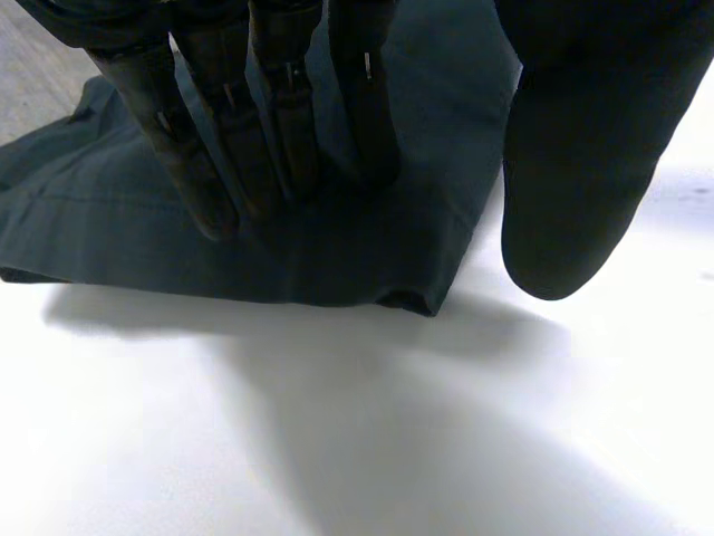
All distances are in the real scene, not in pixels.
Prompt: What's the spatial distance between the spot at <48, 70> and the spot at <25, 29>?
Response: 5.1 centimeters.

Prompt: What's the spatial distance between the spot at <75, 54> and the spot at <63, 111>?
Response: 8.4 centimeters.

Prompt: Looking at this photo, what's the depth of the spot at <75, 54>?
Response: 63.1 centimeters.

Prompt: How far does the spot at <63, 111> lie from the point of view of this shot?
Response: 63.7 centimeters.

Prompt: Along the viewing direction, how far away is the spot at <25, 29>?
Response: 58.6 centimeters.

